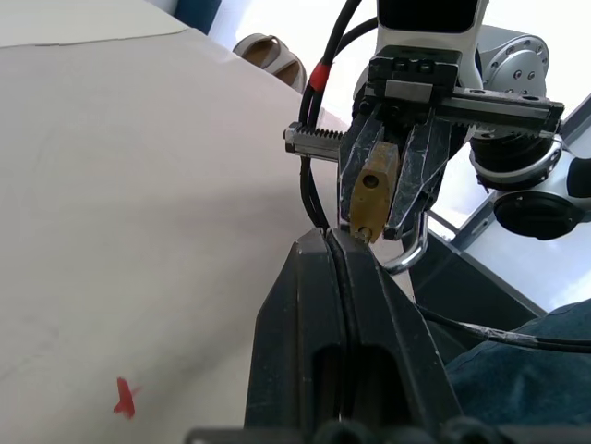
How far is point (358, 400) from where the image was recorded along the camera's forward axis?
6.5cm

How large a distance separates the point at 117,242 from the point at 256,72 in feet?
1.62

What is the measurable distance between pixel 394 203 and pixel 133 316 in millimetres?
127

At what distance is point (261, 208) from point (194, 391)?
0.16 meters

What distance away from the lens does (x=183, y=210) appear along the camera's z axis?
24.1 cm

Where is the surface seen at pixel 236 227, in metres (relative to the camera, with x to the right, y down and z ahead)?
(-0.041, 0.003, 0.257)

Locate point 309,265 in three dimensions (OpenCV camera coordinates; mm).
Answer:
(3, 9, 75)

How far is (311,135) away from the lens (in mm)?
179

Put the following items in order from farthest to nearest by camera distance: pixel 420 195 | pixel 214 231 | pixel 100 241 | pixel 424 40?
pixel 214 231, pixel 100 241, pixel 424 40, pixel 420 195

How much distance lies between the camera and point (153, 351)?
0.523 ft

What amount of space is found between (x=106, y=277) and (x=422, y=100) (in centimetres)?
16.5

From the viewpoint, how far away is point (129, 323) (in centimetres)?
16.4

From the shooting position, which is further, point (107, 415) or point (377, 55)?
point (377, 55)

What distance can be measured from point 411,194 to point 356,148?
3.0cm

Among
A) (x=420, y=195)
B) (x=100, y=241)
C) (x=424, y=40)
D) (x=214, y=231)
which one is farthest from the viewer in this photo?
(x=214, y=231)

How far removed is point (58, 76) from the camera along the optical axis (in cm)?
29.5

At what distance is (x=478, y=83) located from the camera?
6.65 inches

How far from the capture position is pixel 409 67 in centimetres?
14.7

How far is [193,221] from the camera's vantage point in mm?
238

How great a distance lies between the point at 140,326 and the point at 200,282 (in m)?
0.04

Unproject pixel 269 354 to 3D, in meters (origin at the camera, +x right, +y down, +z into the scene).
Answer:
(-0.004, 0.022, 0.061)

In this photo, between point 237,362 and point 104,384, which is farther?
point 237,362

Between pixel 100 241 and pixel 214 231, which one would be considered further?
pixel 214 231
